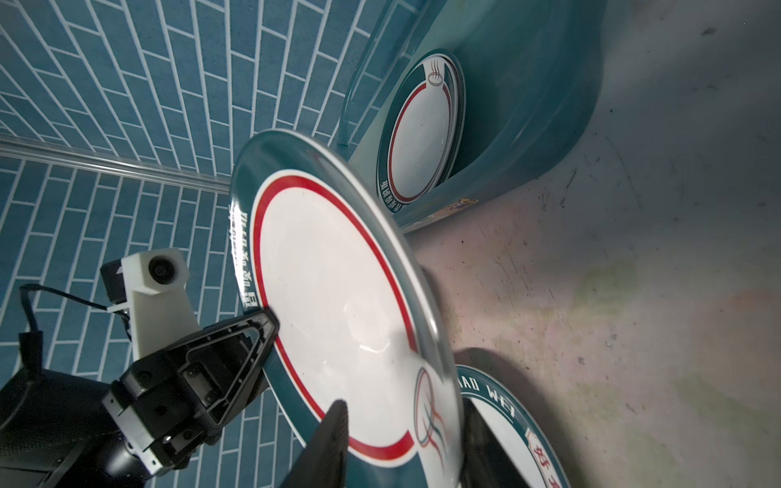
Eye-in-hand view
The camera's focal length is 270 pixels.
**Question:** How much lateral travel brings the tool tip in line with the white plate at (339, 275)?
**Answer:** 2.7 cm left

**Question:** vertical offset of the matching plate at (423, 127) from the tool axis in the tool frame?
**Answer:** 6.5 cm up

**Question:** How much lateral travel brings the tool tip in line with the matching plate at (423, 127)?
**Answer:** 3.5 cm right

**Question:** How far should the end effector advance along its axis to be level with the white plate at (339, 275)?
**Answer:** 5.1 cm

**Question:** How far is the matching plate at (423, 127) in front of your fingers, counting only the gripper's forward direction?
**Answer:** 31.2 cm

